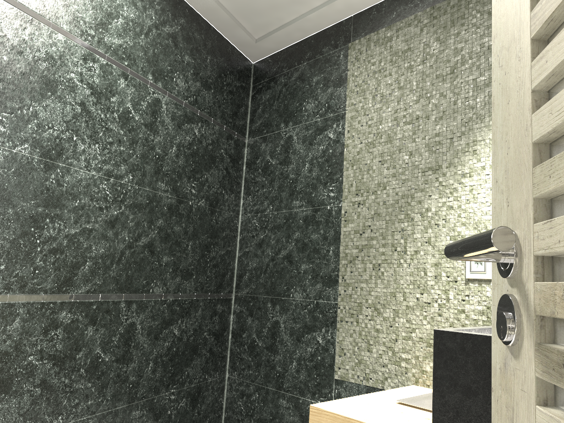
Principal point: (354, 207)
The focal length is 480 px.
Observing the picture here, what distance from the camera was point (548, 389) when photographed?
52 cm

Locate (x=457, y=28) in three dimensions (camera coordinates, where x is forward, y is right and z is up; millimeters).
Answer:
(2369, 509, 881)

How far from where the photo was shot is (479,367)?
137cm

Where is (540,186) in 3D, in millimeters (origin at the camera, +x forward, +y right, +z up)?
(538, 208, 23)

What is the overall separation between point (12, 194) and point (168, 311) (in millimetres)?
1109

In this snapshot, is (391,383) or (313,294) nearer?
(391,383)

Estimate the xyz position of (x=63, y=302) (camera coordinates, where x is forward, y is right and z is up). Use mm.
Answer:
(2065, -1248, -407)

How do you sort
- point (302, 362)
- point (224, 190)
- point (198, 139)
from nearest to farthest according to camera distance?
1. point (302, 362)
2. point (198, 139)
3. point (224, 190)

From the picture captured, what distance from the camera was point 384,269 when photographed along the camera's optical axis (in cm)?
247

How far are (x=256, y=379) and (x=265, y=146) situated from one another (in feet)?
5.09

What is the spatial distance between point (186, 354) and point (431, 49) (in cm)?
222

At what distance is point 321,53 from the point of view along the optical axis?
3.09 meters

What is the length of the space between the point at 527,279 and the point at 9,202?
1.99 metres

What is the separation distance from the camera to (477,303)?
6.82 ft

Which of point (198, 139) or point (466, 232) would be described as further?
point (198, 139)

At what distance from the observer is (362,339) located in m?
2.50

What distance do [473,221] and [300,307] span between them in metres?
1.24

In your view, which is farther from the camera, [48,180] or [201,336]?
[201,336]

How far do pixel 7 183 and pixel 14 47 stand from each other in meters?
0.52

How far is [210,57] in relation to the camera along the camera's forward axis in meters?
3.12

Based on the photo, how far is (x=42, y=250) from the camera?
1.97m

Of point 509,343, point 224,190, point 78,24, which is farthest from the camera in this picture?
point 224,190

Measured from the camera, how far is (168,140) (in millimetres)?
2717
